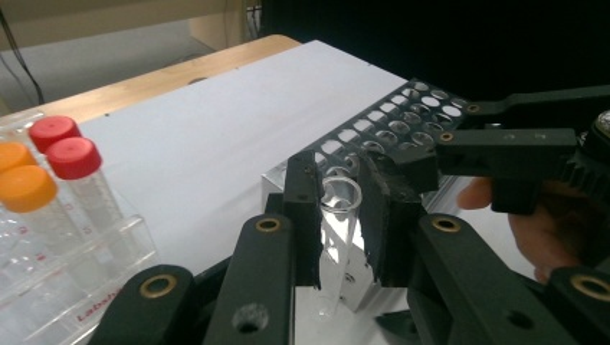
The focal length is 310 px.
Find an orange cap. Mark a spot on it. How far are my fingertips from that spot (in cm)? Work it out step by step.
Where the fingertips would meet: pixel (332, 178), depth ≈ 11.2 cm
Orange cap: pixel (28, 187), depth ≈ 13.9 cm
Ahead = object depth - fingertip depth = 13.9 - 11.2 = 2.7 cm
Right of the fingertips ≈ -13.4 cm
Down from the fingertips ≈ 0.5 cm
Total distance = √(ahead² + right² + down²) = √(2.7² + (-13.4)² + 0.5²) = 13.7 cm
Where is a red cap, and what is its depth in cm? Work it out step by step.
Pixel: (72, 154)
Opposite edges: (64, 139), (82, 175)
Span in the image = √((82 - 64)² + (175 - 139)²) = 40 px
True span ≈ 2.0 cm
Distance from the camera = focal length × true span / span in the image = 310 × 2.0 / 40 = 15.5 cm
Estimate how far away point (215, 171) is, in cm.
32.3
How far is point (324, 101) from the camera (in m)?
0.446
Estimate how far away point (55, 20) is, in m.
1.187
